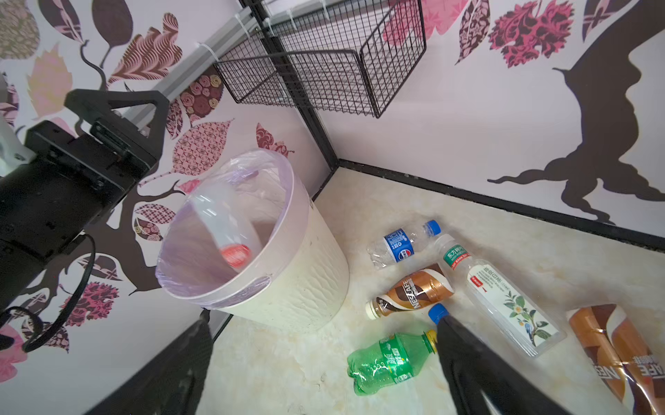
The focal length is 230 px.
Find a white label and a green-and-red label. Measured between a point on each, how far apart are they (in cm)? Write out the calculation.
White label: at (516, 309), depth ≈ 34.3 cm
Green-and-red label: at (396, 358), depth ≈ 37.1 cm
Gap across the image ≈ 18.9 cm
Depth gap = 37.1 - 34.3 = 2.8 cm
Straight-line distance = √(gap across the image² + depth gap²) = √(18.9² + 2.8²) = 19.1 cm
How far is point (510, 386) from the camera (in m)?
0.059
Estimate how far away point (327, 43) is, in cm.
49.0
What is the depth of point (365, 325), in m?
0.473
